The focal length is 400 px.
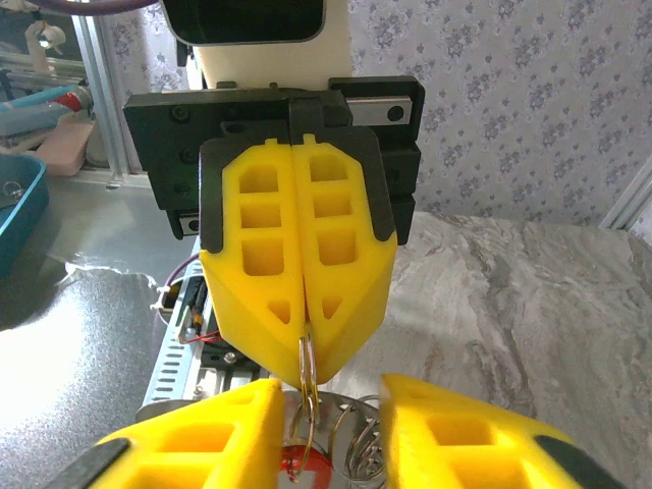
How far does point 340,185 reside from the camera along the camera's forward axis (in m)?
0.109

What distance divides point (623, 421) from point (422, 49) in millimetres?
583

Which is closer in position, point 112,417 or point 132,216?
point 112,417

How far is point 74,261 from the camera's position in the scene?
553 millimetres

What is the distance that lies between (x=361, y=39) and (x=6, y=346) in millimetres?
624

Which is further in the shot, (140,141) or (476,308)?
(476,308)

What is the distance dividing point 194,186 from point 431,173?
68.9 cm

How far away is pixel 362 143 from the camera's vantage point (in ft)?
0.389

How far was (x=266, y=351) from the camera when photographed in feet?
0.320

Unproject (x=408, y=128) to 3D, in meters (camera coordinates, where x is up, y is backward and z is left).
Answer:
(0.044, -0.152, -0.031)

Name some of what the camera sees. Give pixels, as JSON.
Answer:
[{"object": "thin silvery keyring", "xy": [306, 375]}]

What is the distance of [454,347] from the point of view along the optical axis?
1.730 ft

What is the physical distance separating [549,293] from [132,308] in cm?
61.9

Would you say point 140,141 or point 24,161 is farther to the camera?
point 24,161

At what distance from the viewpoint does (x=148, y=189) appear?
0.701 metres

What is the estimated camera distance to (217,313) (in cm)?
10.6

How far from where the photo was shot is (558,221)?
866 millimetres

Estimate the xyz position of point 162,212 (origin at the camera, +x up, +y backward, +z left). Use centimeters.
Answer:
(5.4, -65.9, 27.4)
